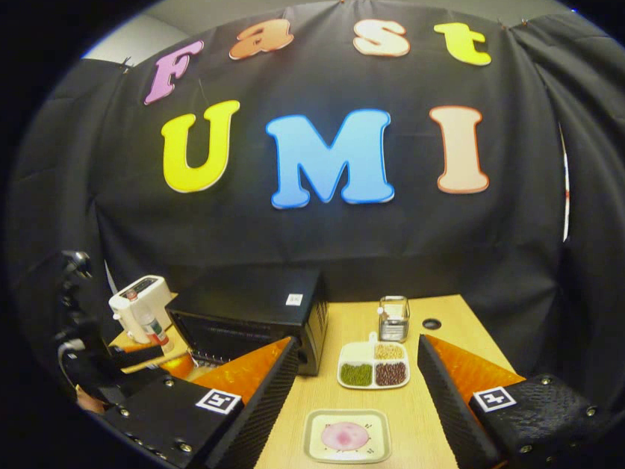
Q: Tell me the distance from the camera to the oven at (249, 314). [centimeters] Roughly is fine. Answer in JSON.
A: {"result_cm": 42}
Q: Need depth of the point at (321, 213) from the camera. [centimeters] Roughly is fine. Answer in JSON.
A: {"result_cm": 65}
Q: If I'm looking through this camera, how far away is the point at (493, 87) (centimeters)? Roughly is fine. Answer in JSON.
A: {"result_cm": 46}
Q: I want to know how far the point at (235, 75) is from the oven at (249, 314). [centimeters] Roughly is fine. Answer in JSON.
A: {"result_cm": 78}
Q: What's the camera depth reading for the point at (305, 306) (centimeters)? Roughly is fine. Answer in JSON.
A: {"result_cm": 44}
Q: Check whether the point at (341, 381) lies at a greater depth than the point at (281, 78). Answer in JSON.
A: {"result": false}
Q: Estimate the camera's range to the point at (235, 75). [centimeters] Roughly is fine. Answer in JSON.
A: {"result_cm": 58}
